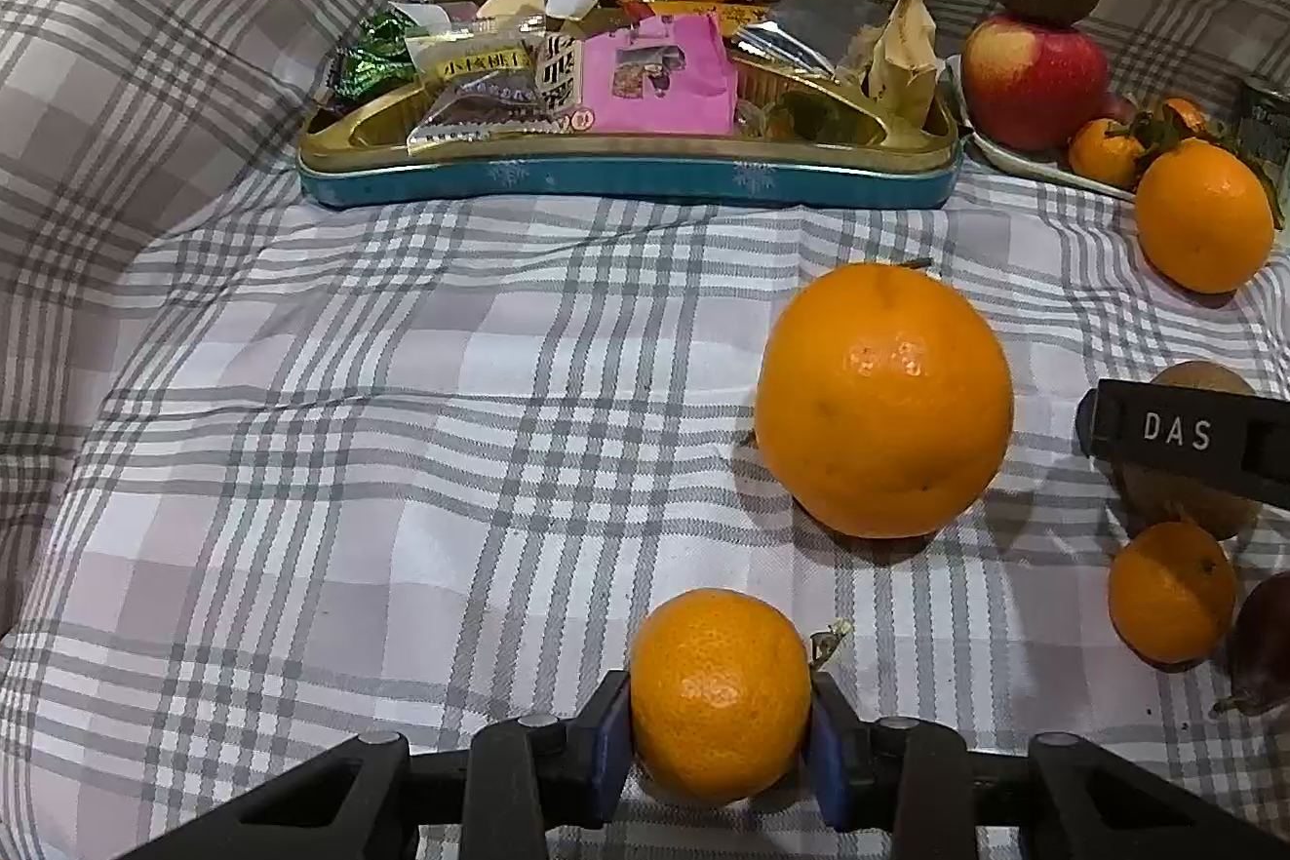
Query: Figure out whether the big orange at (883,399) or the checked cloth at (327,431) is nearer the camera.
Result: The big orange.
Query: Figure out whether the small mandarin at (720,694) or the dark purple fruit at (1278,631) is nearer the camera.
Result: The small mandarin.
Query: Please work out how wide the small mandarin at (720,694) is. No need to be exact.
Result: 0.03 m.
